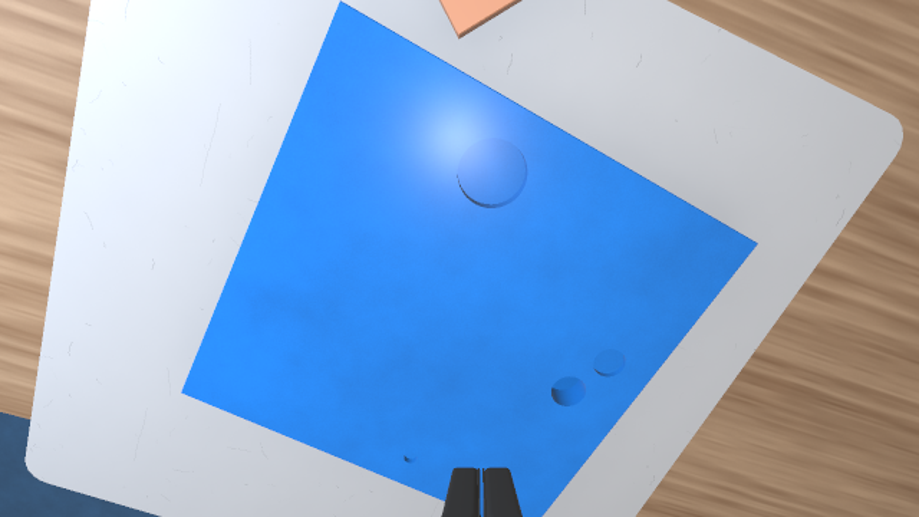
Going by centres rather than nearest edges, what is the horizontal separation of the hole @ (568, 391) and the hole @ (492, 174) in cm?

12

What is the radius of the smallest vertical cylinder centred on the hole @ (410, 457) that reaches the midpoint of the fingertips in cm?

6

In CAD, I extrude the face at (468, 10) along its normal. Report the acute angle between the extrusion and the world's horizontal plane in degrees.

90

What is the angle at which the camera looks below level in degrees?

70

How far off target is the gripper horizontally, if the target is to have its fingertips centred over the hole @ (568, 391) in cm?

5

